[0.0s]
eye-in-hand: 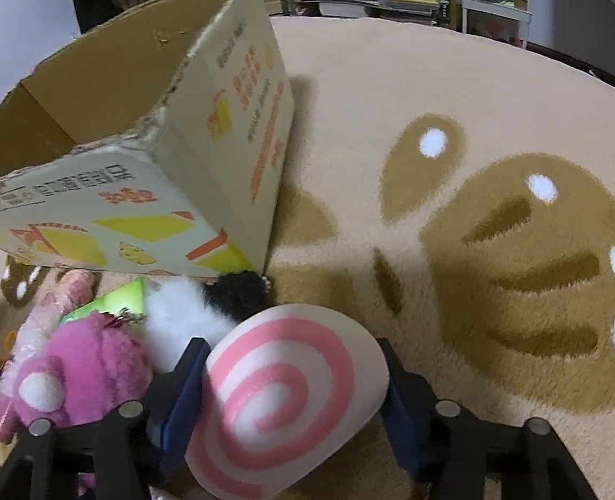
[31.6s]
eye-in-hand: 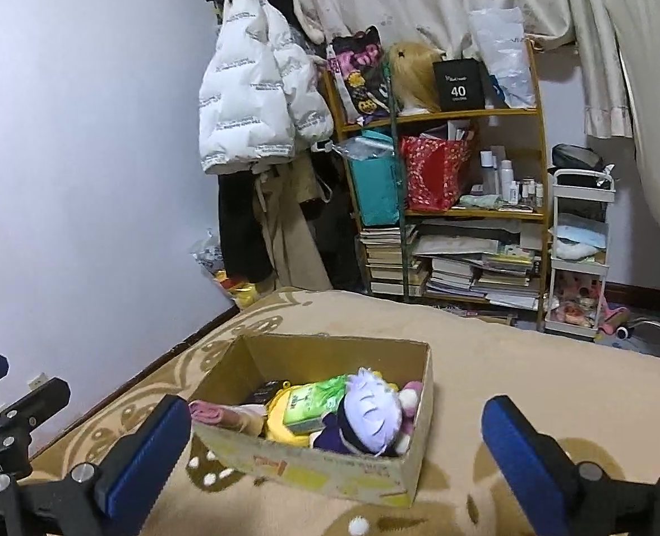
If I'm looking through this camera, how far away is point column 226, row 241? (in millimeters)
Approx. 1281 millimeters.
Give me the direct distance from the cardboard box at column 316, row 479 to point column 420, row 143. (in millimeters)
Approx. 1002 millimeters.
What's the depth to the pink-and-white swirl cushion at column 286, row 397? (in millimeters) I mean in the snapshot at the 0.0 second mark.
Approx. 90 millimeters.
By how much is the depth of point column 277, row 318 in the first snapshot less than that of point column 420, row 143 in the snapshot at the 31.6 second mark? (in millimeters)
930 millimeters.
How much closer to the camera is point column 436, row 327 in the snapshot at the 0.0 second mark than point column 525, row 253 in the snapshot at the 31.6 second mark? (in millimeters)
900 millimeters.
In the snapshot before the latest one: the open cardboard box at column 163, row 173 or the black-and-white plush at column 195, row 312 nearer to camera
The open cardboard box.
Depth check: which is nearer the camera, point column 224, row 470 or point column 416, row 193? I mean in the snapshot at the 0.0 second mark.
Point column 224, row 470.
